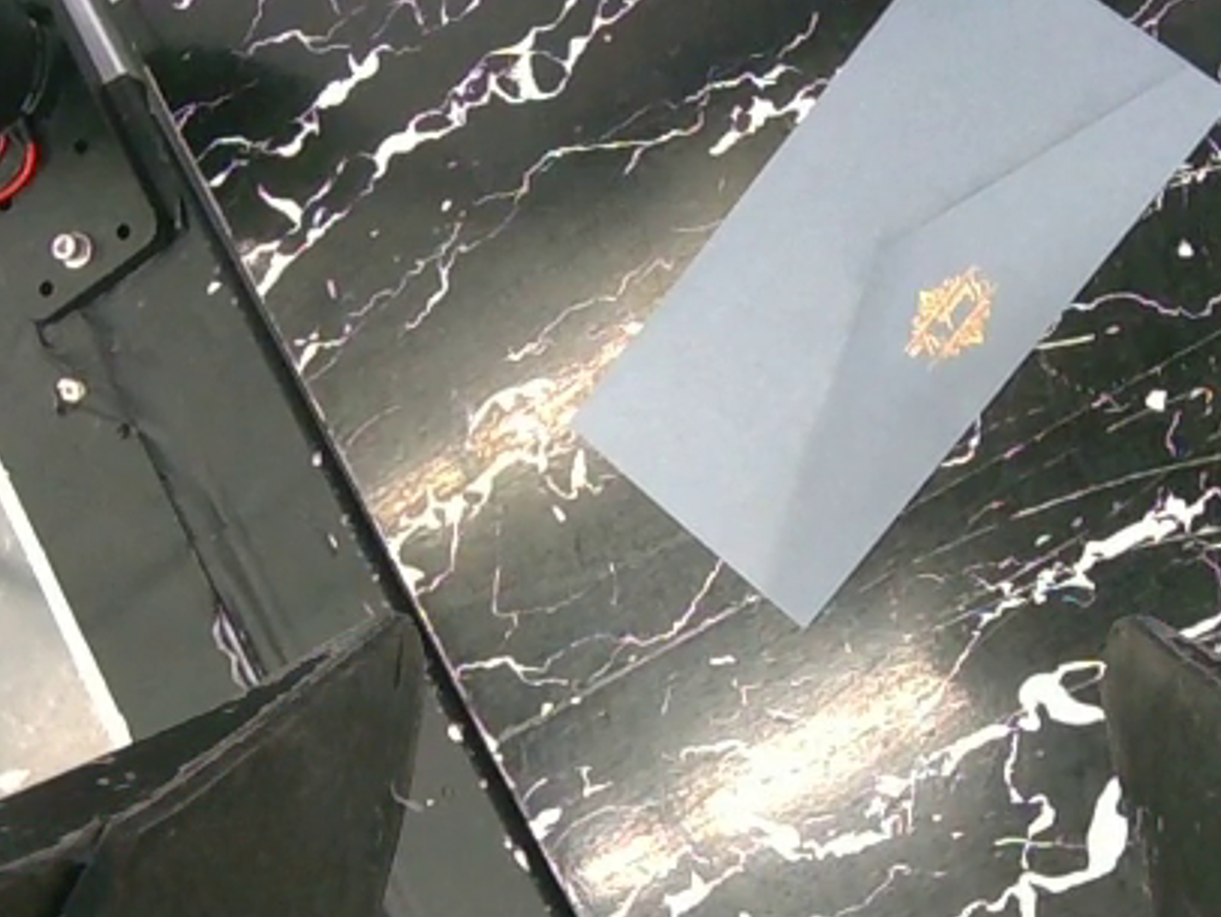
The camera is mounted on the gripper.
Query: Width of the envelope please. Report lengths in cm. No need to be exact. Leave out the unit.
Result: 11
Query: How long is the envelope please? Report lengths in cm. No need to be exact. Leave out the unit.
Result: 22
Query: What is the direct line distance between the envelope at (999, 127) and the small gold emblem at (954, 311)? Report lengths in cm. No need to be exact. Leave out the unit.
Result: 6
